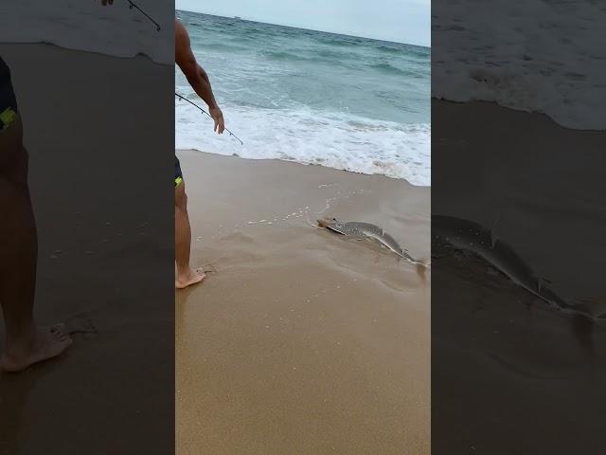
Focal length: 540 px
The distance from the camera to the man standing on beach at 180,188 is 9.9 feet.
